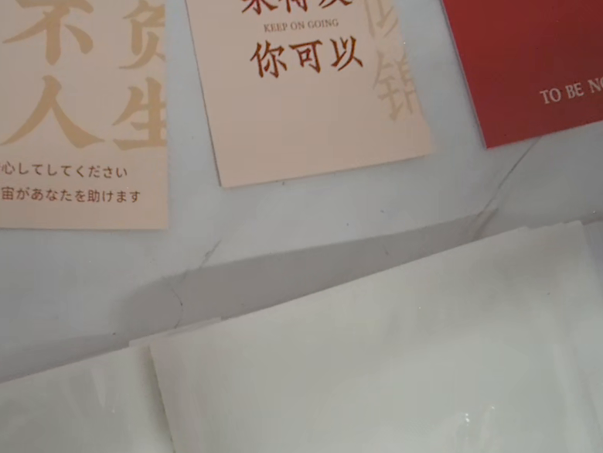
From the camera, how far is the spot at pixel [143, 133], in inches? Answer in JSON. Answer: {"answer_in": 7.5}
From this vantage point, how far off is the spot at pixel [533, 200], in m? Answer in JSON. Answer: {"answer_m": 0.256}
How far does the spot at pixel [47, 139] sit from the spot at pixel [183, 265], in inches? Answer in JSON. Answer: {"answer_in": 2.6}
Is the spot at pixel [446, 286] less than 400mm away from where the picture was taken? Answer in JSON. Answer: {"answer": true}
